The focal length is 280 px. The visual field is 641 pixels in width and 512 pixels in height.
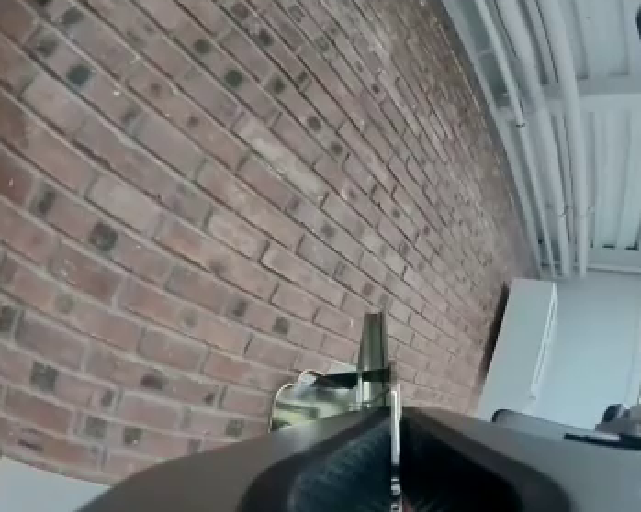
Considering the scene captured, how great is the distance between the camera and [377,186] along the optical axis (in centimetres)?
73.3

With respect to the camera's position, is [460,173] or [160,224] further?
[460,173]

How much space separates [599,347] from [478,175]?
196.5 cm

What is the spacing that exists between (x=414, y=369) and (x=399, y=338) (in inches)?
6.98

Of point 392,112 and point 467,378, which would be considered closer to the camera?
point 392,112

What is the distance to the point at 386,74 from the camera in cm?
71.7

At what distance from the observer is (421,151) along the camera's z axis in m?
0.84

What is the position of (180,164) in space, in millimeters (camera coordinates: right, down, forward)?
(-238, -152, 454)

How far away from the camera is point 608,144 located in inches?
43.22

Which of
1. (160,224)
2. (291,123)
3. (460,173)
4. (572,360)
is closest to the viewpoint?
(160,224)

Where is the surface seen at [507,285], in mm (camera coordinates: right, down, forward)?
(1204, 191, 1513)

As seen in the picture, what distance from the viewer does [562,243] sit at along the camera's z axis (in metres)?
1.60

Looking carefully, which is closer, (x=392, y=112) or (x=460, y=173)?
(x=392, y=112)

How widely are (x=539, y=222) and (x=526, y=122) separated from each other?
102.4cm

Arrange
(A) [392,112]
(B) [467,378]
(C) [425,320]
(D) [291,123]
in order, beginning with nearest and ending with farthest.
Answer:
(D) [291,123]
(A) [392,112]
(C) [425,320]
(B) [467,378]

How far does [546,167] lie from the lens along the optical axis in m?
1.29

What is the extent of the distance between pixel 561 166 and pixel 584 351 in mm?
1587

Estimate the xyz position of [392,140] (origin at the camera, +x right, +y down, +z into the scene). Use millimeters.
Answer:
(196, -340, 751)

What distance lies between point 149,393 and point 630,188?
270.4 cm

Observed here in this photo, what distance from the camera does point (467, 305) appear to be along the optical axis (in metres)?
1.14

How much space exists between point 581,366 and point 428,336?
1900 mm

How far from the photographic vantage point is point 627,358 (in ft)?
4.16

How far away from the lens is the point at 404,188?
80.0 cm
